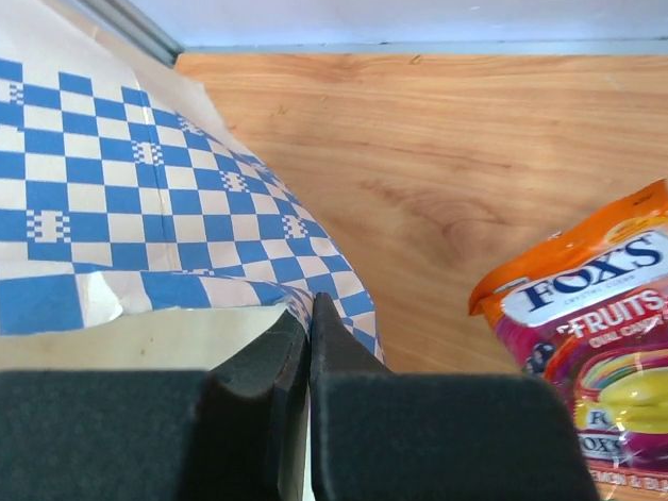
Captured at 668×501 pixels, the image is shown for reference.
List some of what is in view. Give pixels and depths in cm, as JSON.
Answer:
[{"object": "orange packet", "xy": [596, 337], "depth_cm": 22.2}]

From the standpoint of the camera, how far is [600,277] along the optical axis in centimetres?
23.2

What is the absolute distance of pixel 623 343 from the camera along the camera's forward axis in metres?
0.217

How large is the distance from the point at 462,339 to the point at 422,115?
0.190m

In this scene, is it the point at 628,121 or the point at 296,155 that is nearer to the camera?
the point at 628,121

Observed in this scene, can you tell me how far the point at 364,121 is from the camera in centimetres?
38.1

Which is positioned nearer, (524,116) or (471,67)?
(524,116)

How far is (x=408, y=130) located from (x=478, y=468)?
35.3 centimetres

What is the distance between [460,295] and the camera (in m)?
0.304

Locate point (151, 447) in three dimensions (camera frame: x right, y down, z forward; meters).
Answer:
(-0.013, 0.014, 0.030)

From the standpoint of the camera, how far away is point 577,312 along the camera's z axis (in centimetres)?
22.8

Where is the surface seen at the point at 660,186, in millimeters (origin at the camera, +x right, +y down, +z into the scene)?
(190, -37, 240)

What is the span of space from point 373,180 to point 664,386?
0.240 meters

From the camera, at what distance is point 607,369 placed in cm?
21.7

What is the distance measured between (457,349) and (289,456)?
0.253 metres

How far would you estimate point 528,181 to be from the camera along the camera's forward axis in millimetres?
300

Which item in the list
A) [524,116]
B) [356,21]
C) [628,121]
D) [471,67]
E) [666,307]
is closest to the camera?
[666,307]

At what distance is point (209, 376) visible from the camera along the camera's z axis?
1.36 inches
